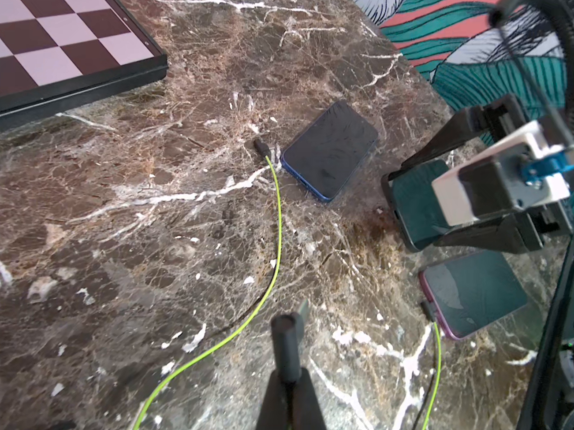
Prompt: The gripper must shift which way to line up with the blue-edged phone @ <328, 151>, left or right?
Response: That's right.

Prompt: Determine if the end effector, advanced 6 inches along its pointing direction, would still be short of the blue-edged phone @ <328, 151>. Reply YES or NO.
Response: YES

